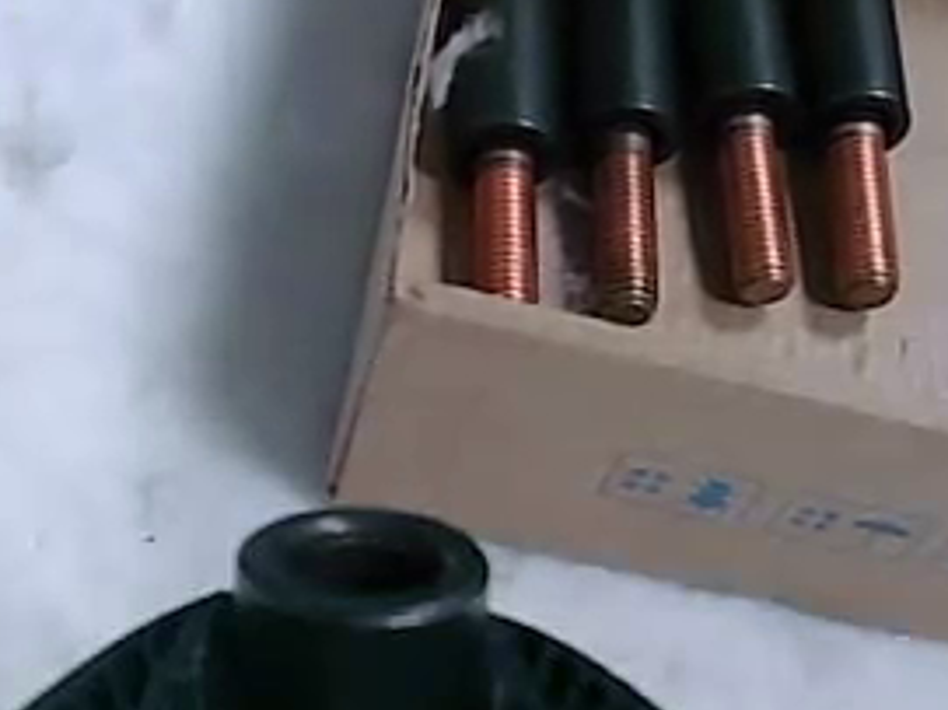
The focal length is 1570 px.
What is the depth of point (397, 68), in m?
0.262
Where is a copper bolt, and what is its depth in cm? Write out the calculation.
Location: (862, 208)
Endpoints: (853, 124), (866, 308)
Size in pixels = sqrt((866 - 853)**2 + (308 - 124)**2) = 184 px
Physical size ~ 3.0 cm
Distance = focal length * physical size / size in pixels = 1570 * 3.0 / 184 = 25.6 cm
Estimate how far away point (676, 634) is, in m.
0.216
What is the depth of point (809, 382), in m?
0.178
